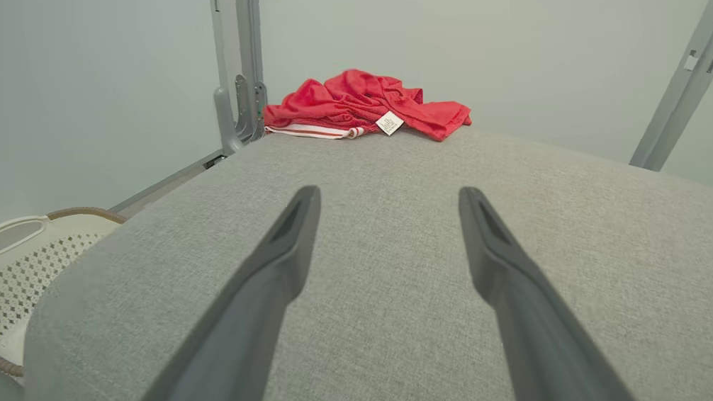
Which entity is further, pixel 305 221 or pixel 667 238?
pixel 667 238

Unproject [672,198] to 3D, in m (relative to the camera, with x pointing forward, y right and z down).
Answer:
(0.363, 0.357, -0.002)

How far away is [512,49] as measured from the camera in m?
0.697

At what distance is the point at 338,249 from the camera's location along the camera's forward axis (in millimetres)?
277

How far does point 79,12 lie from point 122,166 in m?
0.287

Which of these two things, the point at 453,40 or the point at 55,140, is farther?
the point at 453,40

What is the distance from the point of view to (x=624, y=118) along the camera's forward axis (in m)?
0.676

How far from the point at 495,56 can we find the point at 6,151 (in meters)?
0.887

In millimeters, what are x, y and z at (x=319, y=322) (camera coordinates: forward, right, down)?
(232, -24, 79)

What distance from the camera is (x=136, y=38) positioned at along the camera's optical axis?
645mm

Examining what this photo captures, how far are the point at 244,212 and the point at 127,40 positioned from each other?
546 millimetres

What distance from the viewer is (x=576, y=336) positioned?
60 millimetres

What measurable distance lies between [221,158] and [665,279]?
3.101ft

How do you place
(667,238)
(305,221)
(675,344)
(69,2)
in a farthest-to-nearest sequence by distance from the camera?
(69,2), (667,238), (675,344), (305,221)

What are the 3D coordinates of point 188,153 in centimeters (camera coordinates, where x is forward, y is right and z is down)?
(85.9, -40.9, -11.7)

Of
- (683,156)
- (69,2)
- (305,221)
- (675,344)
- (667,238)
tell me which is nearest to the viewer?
(305,221)

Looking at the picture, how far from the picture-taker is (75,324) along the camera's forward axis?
0.239 meters

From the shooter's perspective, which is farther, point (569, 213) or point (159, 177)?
point (159, 177)

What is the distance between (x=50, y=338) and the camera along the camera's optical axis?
23.7 centimetres

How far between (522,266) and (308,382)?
0.173 m

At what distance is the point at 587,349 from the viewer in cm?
5.8

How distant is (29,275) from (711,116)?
1.287 meters

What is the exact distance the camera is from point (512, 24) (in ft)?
2.212
